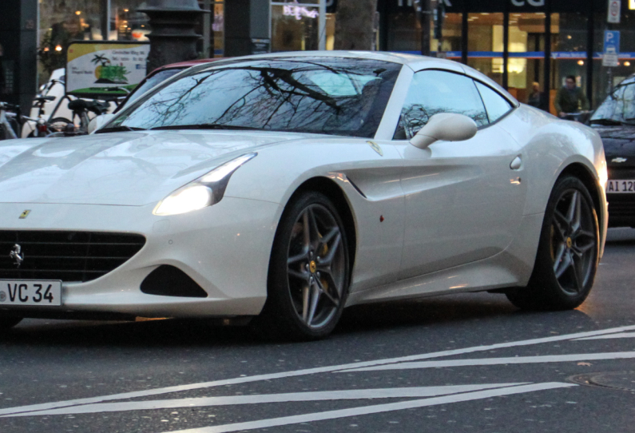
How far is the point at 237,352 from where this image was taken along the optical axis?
7.54m

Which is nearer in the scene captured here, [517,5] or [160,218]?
[160,218]

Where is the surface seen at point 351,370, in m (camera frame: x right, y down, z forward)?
(0.14, 0.65, 7.07)

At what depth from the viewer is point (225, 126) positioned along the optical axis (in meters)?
8.50

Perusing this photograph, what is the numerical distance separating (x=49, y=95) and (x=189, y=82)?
18.7 metres

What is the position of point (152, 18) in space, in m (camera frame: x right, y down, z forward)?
(-1.58, -1.89, 15.95)

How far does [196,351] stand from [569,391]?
5.90 feet

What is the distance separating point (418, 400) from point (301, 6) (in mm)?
36541

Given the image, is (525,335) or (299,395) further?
(525,335)

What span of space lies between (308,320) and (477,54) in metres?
45.2

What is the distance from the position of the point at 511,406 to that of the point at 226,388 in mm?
1107

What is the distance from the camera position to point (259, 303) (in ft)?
24.8

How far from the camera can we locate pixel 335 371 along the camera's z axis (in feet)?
23.1

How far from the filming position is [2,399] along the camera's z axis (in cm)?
622

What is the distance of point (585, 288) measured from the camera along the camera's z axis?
994cm

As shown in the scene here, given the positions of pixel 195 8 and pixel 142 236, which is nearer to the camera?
pixel 142 236

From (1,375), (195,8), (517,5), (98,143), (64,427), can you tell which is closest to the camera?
(64,427)

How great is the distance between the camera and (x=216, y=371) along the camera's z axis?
6943mm

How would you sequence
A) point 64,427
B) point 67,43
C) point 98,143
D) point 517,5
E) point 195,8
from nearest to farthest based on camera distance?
1. point 64,427
2. point 98,143
3. point 195,8
4. point 67,43
5. point 517,5

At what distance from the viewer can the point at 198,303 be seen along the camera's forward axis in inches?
291

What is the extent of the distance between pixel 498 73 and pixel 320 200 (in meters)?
45.0

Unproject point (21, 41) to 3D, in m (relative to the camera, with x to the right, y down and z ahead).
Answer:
(-6.42, -3.80, 35.99)

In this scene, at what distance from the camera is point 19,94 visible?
36.4 metres
